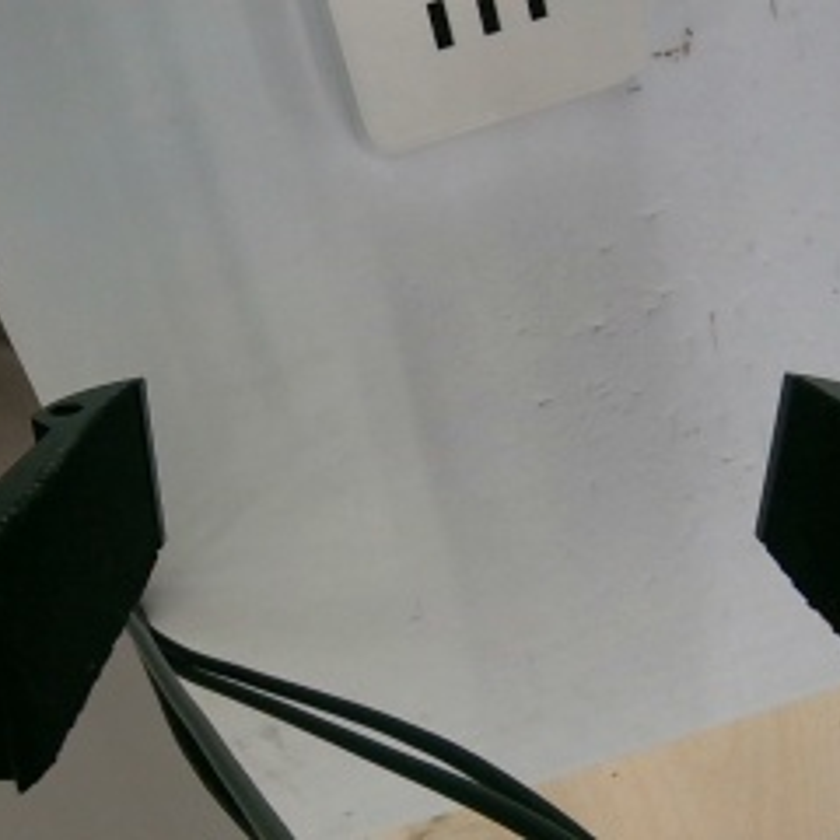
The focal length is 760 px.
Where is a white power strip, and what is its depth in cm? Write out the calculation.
Position in the image: (460, 64)
Edge pixels: (351, 77), (624, 77)
Size in pixels = 624 − 351 = 273 px
True size ≈ 8.0 cm
Distance from the camera = focal length × true size ÷ size in pixels = 760 × 8.0 ÷ 273 = 22.3 cm
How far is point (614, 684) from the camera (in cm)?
32.4
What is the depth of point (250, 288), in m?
0.259
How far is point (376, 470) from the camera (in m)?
0.284
